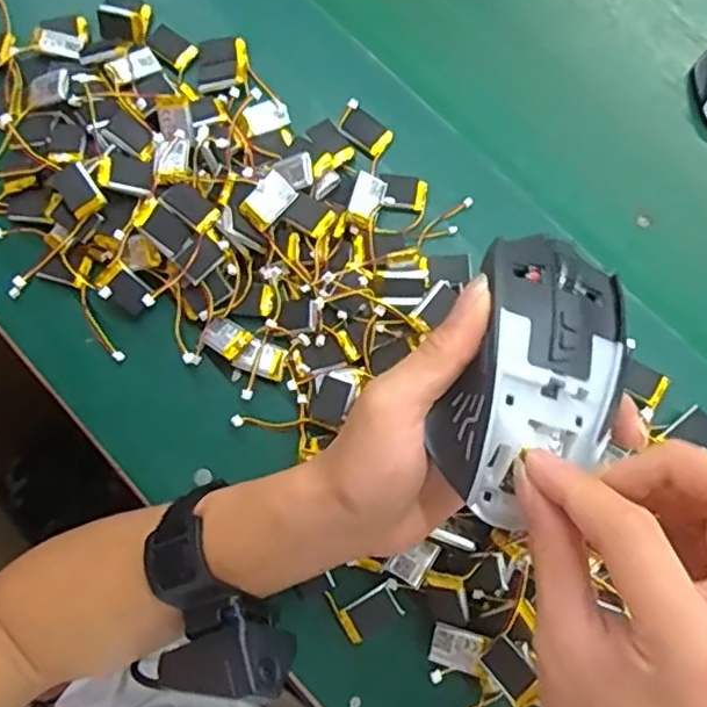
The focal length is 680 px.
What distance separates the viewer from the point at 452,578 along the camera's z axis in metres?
0.359

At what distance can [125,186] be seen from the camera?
408mm

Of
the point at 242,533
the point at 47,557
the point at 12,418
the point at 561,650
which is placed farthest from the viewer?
the point at 12,418

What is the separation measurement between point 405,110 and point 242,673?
13.59 inches

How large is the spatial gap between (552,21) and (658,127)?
4.22 inches

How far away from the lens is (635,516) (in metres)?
0.212

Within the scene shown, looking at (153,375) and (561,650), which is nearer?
(561,650)

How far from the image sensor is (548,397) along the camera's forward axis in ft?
0.835

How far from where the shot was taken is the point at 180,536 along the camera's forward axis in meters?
0.318

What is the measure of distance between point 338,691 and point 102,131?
355 mm

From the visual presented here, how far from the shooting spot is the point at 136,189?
41.1cm

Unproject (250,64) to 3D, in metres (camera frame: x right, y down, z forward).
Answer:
(-0.070, -0.195, 0.457)

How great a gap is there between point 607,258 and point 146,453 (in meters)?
0.309

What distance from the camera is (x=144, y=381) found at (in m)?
0.410

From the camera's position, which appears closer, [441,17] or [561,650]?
[561,650]

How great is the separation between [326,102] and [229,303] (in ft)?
0.496

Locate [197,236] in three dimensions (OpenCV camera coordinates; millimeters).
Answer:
(-92, -69, 400)

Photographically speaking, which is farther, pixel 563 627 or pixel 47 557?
pixel 47 557

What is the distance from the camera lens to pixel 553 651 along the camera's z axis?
22.5 centimetres

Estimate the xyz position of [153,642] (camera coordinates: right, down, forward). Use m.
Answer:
(-0.103, 0.150, 0.351)

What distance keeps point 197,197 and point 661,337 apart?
0.292 meters

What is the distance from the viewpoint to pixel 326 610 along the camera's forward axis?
373 mm

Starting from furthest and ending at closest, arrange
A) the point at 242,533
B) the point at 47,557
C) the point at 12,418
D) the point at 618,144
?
1. the point at 12,418
2. the point at 618,144
3. the point at 47,557
4. the point at 242,533
